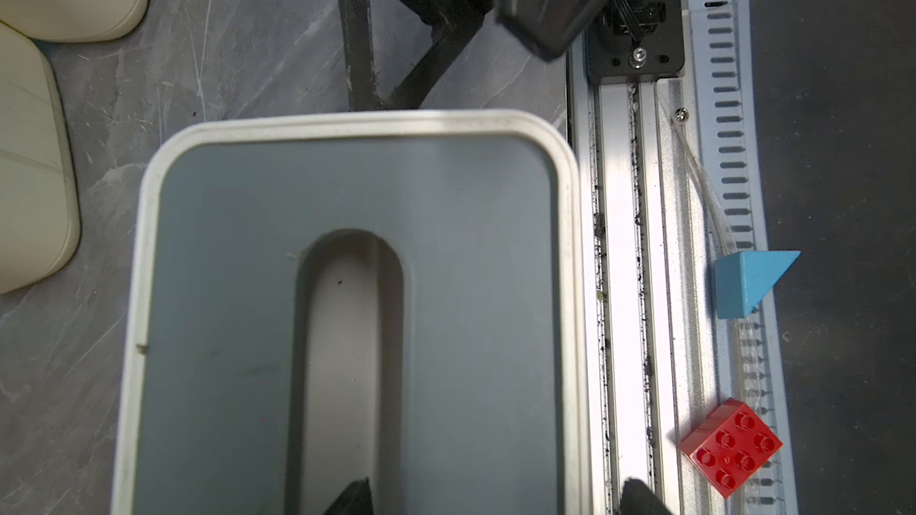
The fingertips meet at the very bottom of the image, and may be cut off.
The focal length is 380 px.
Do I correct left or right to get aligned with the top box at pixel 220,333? left
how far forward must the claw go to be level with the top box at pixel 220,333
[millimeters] 22 millimeters
